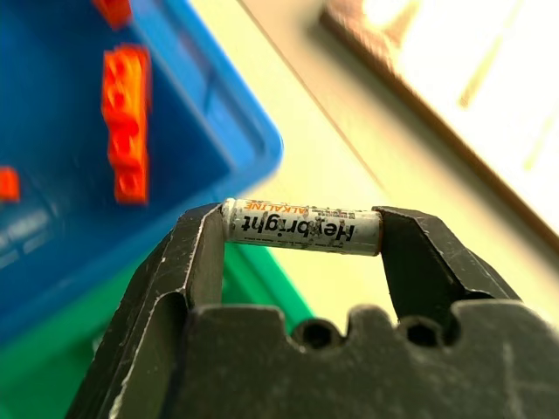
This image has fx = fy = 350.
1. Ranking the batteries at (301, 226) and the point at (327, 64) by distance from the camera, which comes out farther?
point at (327, 64)
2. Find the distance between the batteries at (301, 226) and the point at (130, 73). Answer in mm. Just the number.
148
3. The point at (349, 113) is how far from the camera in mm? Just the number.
246
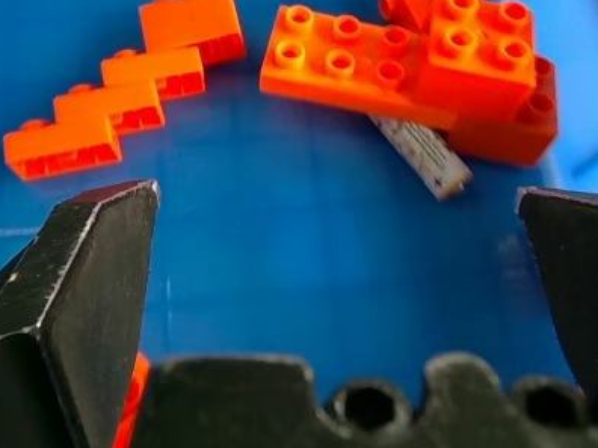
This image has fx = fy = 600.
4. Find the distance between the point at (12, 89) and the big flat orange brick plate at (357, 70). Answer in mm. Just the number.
109
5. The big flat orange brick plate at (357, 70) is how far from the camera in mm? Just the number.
177
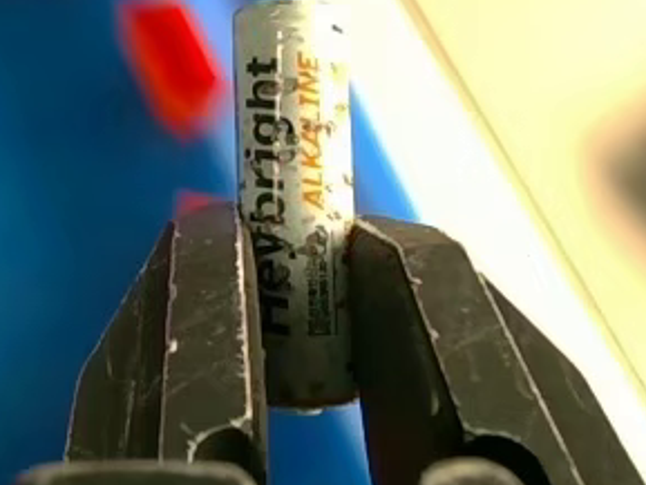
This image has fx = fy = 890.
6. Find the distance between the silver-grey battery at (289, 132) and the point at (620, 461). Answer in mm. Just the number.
54
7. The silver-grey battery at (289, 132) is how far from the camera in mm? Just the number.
107
